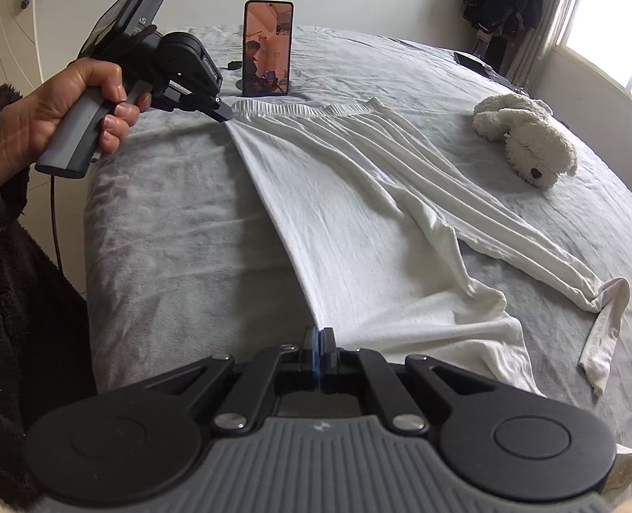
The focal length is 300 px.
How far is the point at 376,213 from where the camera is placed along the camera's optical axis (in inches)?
10.56

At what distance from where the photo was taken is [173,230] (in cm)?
22.6

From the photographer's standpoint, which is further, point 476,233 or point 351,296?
point 476,233

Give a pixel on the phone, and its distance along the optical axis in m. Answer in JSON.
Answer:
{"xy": [268, 48], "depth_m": 0.384}

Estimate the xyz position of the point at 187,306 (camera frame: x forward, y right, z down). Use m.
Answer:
(0.188, -0.085, 0.033)

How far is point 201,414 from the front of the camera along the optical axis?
0.203 ft

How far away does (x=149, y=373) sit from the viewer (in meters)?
0.155

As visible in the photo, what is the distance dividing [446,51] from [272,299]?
1.668m

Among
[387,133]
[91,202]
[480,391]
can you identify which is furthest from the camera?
[387,133]

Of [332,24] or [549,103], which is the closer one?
[332,24]

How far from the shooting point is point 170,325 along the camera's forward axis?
0.177m

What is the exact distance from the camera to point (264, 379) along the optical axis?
7.5 cm

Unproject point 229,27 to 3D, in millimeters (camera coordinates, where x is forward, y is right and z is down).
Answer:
(748, -280, -741)

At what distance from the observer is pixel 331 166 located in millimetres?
302

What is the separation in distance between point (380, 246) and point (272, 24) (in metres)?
0.383

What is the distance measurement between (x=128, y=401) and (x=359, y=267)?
18.8cm

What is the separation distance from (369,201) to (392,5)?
2068 millimetres

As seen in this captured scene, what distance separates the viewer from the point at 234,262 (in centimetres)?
21.9
